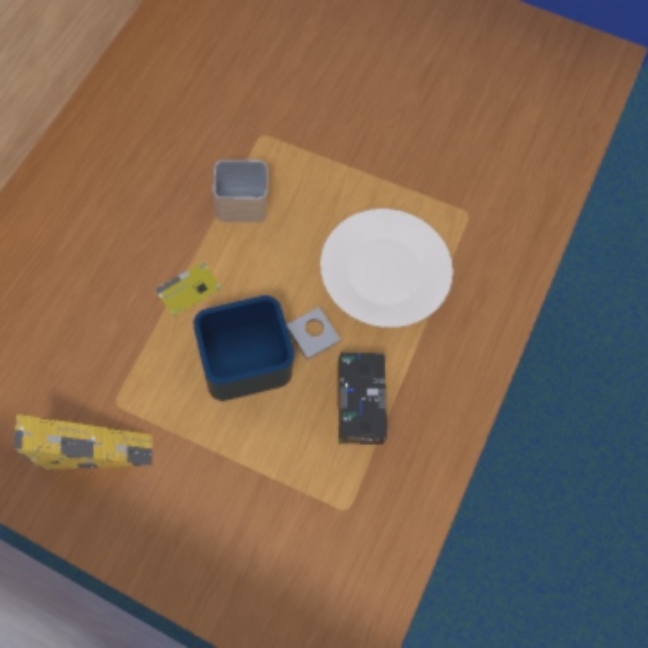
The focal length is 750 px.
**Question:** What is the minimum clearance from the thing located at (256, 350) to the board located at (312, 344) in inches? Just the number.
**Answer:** 0.3

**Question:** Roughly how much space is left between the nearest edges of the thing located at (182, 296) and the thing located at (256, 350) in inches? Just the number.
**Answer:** 1.8

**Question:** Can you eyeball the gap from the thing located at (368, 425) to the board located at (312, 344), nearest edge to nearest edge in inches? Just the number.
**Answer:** 0.9

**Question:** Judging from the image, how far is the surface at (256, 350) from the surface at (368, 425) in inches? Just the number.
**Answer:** 7.8

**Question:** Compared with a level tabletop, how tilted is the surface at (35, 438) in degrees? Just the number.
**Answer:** 42

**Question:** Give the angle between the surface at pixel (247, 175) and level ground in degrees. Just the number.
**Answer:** 90

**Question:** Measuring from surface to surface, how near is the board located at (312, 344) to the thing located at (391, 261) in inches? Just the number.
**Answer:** 0.9

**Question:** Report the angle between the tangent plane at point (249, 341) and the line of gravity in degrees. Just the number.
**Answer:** 90

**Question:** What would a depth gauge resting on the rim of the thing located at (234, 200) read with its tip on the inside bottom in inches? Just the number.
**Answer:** 2.7

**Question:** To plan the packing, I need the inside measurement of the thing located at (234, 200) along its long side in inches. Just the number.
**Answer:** 3.0

